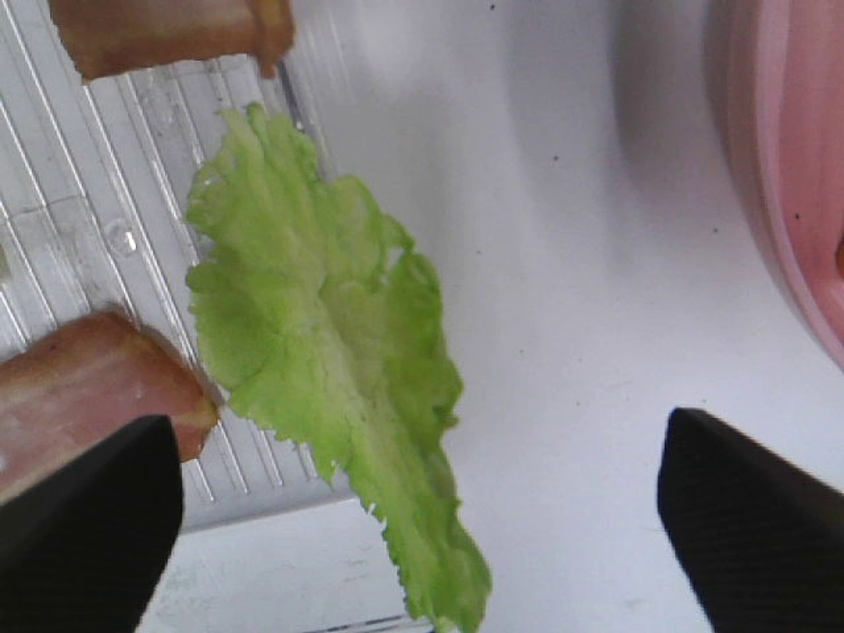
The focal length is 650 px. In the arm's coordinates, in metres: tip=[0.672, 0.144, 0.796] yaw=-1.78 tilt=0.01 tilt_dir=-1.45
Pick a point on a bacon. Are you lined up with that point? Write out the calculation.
Bacon: at (110, 36)
Spot straight below the gripper: (416, 396)
Gap right in the image ≈ -0.070 m
Gap up in the image ≈ 0.072 m
Image right, in the arm's axes = (cos(yaw), sin(yaw)) = (cos(-1.78), sin(-1.78)) = (-0.208, -0.978)
Image up, in the arm's axes = (-sin(yaw), cos(yaw)) = (0.978, -0.208)
Move = gap right × image right + gap up × image up = -0.070 × (-0.208, -0.978) + 0.072 × (0.978, -0.208) = (0.085, 0.053) m
Target = tip + move = (0.672, 0.144) + (0.085, 0.053) = (0.757, 0.197) m
Distance to move = √(0.085² + 0.053²) = 0.100 m
Lined up (within 0.02 m)? 0.100 ≥ 0.02, so no
